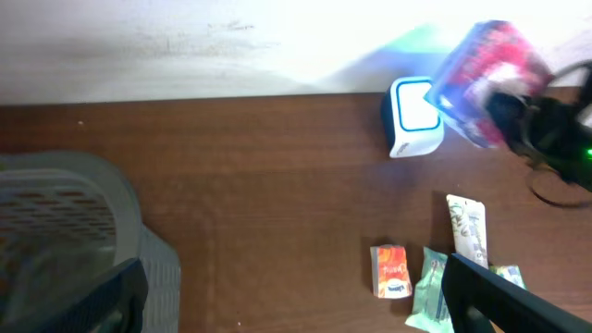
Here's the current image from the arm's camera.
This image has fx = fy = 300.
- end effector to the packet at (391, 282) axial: 26.3 cm
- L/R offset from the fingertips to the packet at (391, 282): 14.5 cm to the right
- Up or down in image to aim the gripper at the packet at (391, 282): Down
